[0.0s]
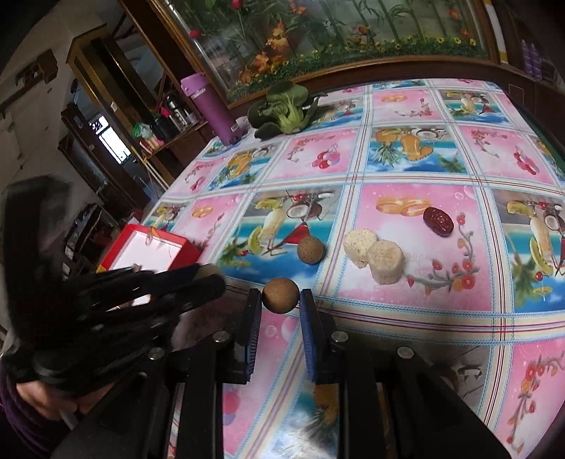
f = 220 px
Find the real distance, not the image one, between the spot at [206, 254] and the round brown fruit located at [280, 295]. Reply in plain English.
approx 6.7 inches

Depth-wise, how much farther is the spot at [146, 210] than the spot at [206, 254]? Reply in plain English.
By about 110.2 inches.

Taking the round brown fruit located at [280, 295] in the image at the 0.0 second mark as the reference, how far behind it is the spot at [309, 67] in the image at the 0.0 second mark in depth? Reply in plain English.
About 32.5 inches.

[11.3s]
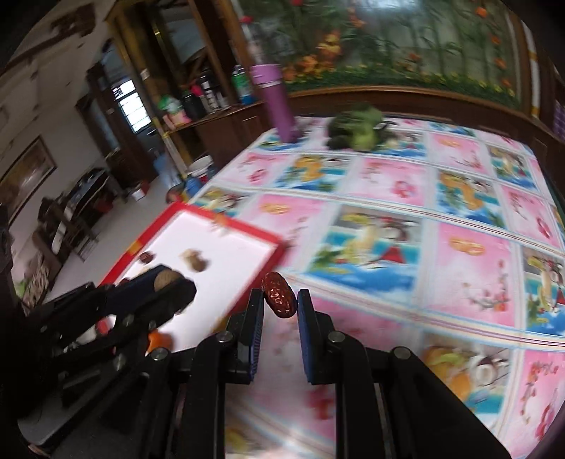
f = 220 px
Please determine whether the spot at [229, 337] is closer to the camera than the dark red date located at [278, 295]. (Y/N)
Y.

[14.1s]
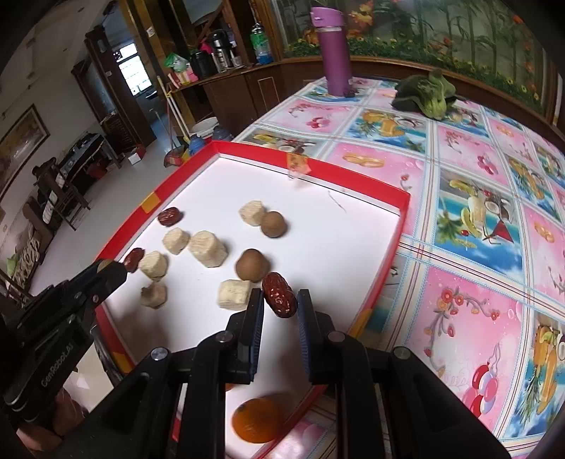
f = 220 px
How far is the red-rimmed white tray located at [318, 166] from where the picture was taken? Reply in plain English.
It's about 8.1 inches away.

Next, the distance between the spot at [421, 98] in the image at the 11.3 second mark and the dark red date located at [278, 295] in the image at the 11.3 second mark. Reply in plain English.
Around 49.5 inches.

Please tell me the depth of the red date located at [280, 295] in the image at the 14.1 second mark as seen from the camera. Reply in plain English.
I'd estimate 4.4 inches.

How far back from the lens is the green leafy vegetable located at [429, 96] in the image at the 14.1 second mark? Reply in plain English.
The camera is 9.6 inches from the green leafy vegetable located at [429, 96] in the image at the 14.1 second mark.

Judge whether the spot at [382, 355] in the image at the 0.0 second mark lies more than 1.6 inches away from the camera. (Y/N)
Y.

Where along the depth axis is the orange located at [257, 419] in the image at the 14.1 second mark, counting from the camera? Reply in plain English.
About 3.5 inches.

